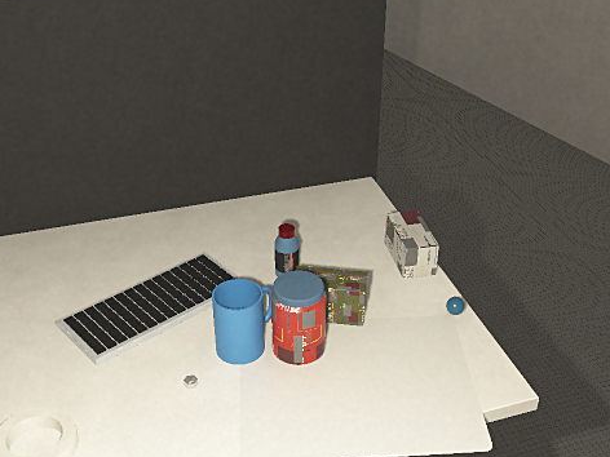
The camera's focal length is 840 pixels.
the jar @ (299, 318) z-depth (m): 1.29
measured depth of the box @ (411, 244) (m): 1.52
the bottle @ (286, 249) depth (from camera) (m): 1.50
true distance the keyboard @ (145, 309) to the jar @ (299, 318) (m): 0.30
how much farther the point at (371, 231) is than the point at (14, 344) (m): 0.27
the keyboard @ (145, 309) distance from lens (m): 1.45
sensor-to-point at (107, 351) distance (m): 1.36
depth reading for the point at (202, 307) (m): 1.46
